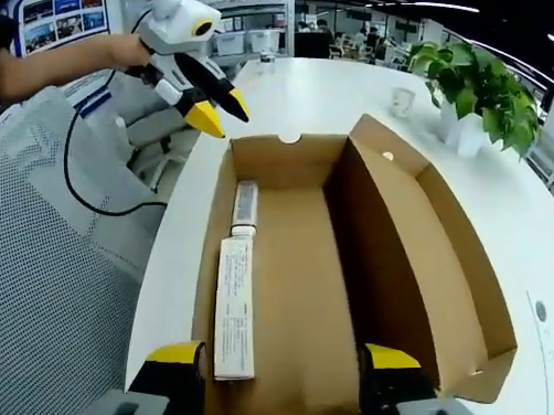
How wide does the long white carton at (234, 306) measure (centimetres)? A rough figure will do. 3 cm
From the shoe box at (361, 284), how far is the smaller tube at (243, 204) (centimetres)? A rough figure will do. 16 cm
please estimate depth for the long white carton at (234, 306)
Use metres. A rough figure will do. 0.16 m
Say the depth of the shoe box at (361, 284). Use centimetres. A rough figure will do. 23 cm
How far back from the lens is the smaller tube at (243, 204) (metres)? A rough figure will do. 0.28 m
